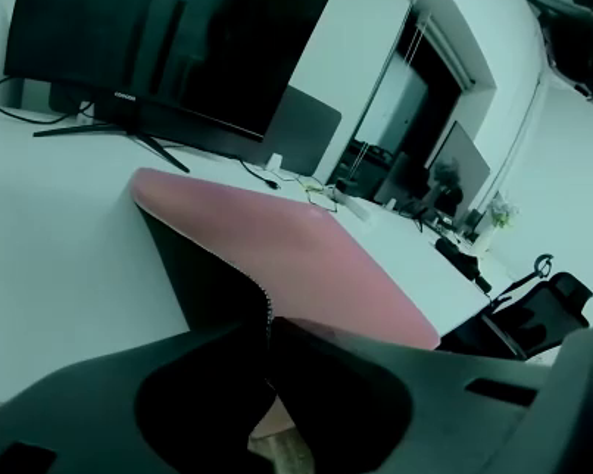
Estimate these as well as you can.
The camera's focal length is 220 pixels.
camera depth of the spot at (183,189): 34.1 centimetres
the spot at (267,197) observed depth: 47.7 centimetres
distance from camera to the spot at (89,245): 17.0 centimetres
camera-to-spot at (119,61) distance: 26.0 centimetres
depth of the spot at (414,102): 122.7 centimetres
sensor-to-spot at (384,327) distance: 29.7 centimetres
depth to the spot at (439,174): 90.7 centimetres
